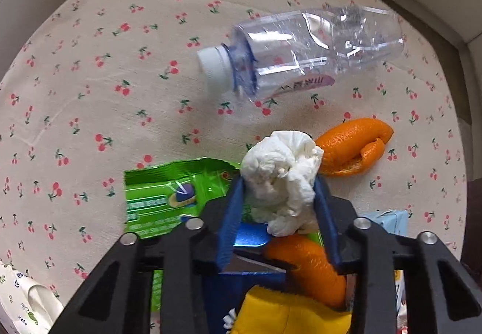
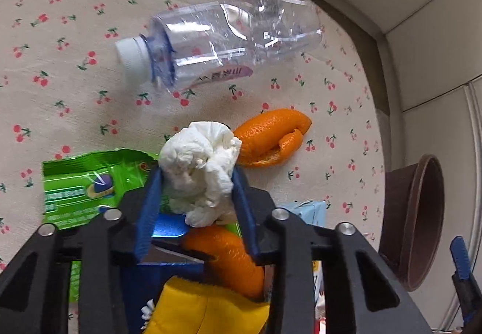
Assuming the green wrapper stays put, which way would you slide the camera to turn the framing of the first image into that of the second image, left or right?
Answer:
right
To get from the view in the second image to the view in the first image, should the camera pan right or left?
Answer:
left
